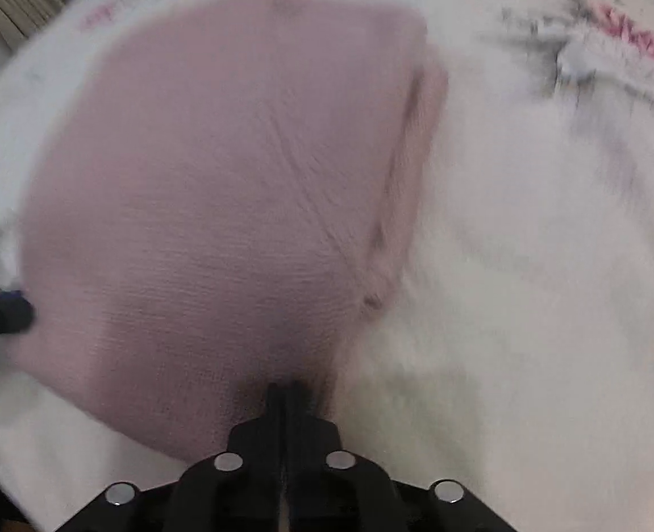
| range delta pixel (107, 256) minus pixel (551, 440) (mm) | 47 |
| pixel (246, 524) z distance from camera (mm) | 59 |
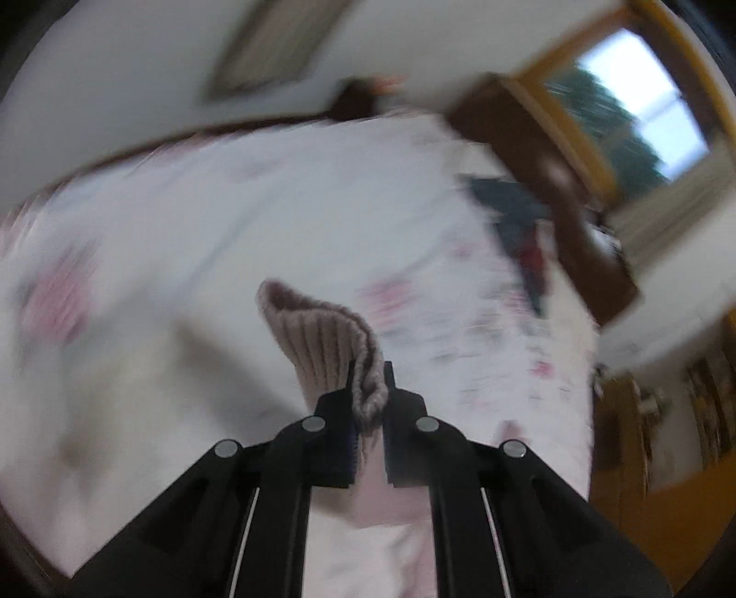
| range delta pixel (429, 134) minus pixel (468, 391) (mm) | 478 |
| pixel (208, 111) z distance from camera (mm) | 716 |
